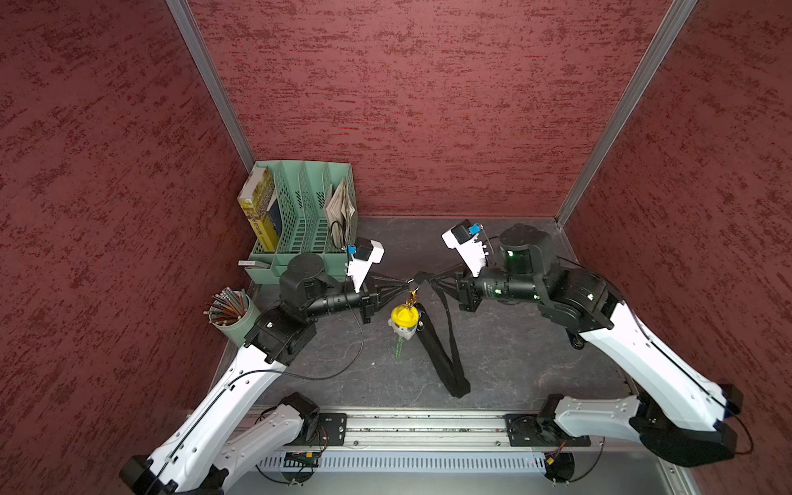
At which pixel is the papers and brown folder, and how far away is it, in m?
(339, 210), 0.941 m
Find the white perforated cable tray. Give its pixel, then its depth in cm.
(530, 460), 72.5 cm
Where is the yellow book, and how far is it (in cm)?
(255, 196), 93.4 cm
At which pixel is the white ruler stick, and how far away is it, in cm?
(243, 262), 86.7 cm
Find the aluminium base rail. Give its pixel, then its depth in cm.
(293, 430), 61.7 cm
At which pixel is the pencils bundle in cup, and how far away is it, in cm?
(227, 306), 82.7 cm
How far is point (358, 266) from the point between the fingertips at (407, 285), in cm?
11.9
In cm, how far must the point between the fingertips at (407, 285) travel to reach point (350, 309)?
12.1
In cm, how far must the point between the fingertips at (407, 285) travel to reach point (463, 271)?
12.6
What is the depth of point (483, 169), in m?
1.088
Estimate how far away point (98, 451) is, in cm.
55.1
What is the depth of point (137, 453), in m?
0.630
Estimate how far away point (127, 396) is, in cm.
60.1
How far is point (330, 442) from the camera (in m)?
0.734
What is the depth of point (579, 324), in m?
0.399
